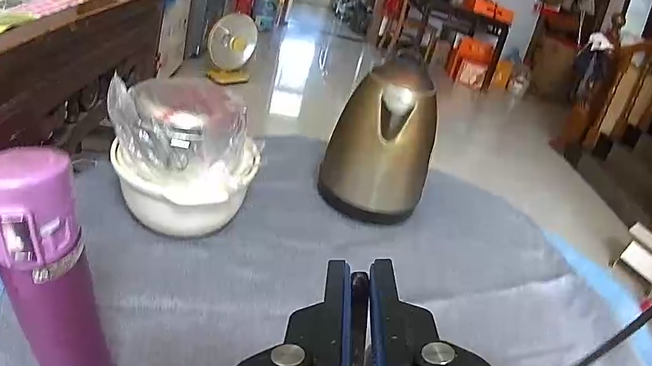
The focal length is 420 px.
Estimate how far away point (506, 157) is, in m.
2.687
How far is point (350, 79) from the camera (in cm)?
321.6
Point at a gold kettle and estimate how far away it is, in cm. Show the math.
Pixel: (374, 167)
Edge pixels: (357, 219), (410, 61)
Size in the image = sqrt((410 - 357)^2 + (219 - 61)^2) = 167 px
Physical size: about 22.7 cm
Depth = focal length * physical size / size in the image = 420 * 22.7 / 167 = 57.1 cm
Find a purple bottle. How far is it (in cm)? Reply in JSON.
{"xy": [21, 185], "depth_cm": 15.3}
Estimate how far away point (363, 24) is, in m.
4.744
